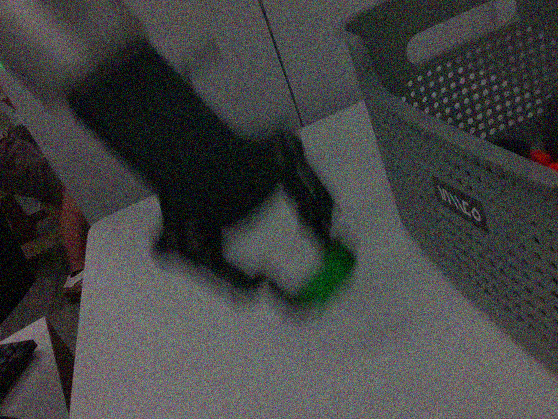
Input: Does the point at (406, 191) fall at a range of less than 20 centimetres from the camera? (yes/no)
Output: no
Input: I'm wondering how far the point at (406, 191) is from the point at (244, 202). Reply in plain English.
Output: About 17.2 centimetres, straight-line.
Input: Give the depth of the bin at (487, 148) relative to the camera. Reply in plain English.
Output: 26.7 centimetres, roughly.
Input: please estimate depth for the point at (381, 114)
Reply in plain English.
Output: About 39.8 centimetres.
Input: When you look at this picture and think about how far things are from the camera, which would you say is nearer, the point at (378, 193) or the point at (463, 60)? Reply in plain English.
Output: Looks like the point at (463, 60).
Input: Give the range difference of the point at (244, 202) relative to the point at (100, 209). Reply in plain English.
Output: Something like -56.4 centimetres.
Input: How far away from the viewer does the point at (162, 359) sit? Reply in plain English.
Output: It's roughly 46.3 centimetres from the lens.
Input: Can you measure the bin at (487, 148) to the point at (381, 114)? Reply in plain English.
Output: Best guess: 14.0 centimetres.
